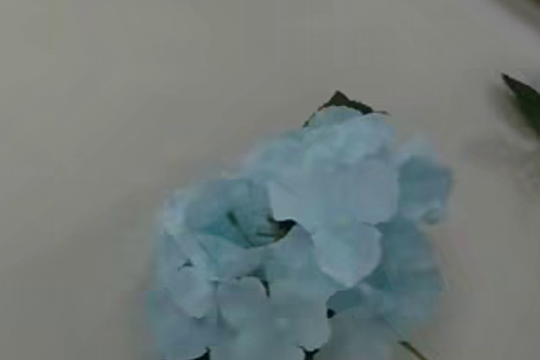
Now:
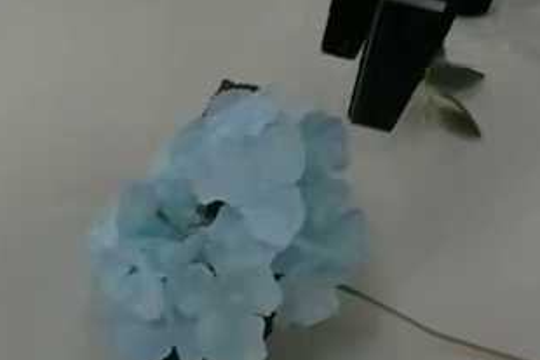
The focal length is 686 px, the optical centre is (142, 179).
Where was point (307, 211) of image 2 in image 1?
[382, 257]
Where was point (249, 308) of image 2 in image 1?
[293, 338]
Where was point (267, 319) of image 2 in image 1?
[308, 353]
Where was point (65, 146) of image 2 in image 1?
[158, 119]
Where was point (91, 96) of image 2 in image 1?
[198, 74]
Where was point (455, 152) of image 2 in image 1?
out of view
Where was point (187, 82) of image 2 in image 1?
[300, 83]
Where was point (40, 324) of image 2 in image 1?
[86, 289]
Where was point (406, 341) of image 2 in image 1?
out of view
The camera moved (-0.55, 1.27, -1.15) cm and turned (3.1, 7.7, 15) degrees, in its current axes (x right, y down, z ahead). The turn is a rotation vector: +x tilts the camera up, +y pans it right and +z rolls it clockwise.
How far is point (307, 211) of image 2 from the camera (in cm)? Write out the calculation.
In image 1: (382, 257)
Lens distortion: small
With the camera's turn undone = (382, 257) rotated by (-3.1, -7.7, -15) degrees = (301, 240)
Disparity in y = 240 - 211 = 29 px
Pixels from centre = 240 - 179 = 61 px
Depth = (focal length * move down - pixels from centre * move ahead) / disparity = (686 * 1.27 - 61 * (-1.15)) / 29 = (871.22 - (-70.15)) / 29 = 941.37 / 29 = 32.5 cm
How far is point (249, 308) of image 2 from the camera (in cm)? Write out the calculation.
In image 1: (293, 338)
Lens distortion: small
With the camera's turn undone = (293, 338) rotated by (-3.1, -7.7, -15) degrees = (241, 341)
Disparity in y = 341 - 308 = 33 px
Pixels from centre = 341 - 179 = 162 px
Depth = (focal length * move down - pixels from centre * move ahead) / disparity = (686 * 1.27 - 162 * (-1.15)) / 33 = (871.22 - (-186.3)) / 33 = 1057.52 / 33 = 32.0 cm
